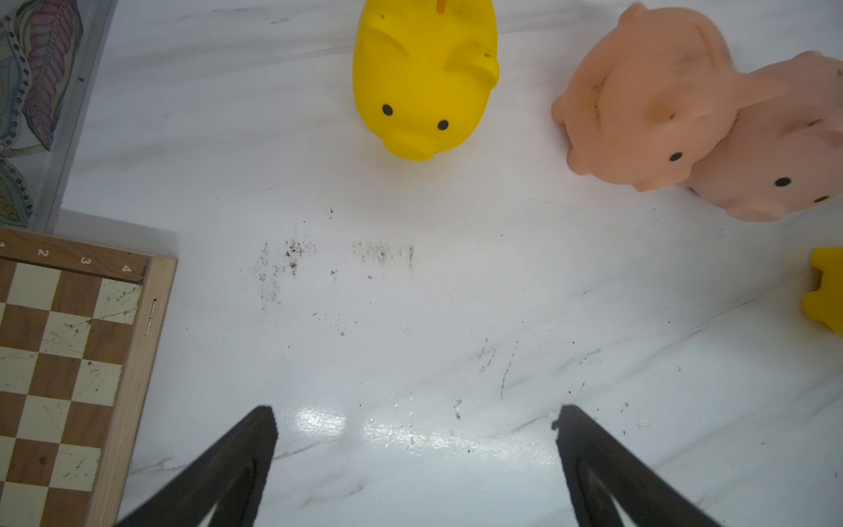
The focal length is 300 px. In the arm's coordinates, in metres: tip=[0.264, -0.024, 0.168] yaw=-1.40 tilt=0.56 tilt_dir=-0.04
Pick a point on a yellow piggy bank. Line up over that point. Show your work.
Yellow piggy bank: pixel (424, 77)
Going straight down, the gripper lands at: (393, 336)
Gap right in the picture ≈ 0.012 m
Gap up in the picture ≈ 0.153 m
Picture right, in the arm's axes = (cos(yaw), sin(yaw)) = (cos(-1.40), sin(-1.40)) = (0.170, -0.985)
Picture up, in the arm's axes = (-sin(yaw), cos(yaw)) = (0.985, 0.170)
Move = gap right · picture right + gap up · picture up = 0.012 · (0.170, -0.985) + 0.153 · (0.985, 0.170) = (0.153, 0.014) m
Target = tip + move = (0.264, -0.024) + (0.153, 0.014) = (0.417, -0.010) m
Distance to move = √(0.153² + 0.014²) = 0.154 m
Lined up before the move (within 0.02 m)? 0.154 ≥ 0.02, so no
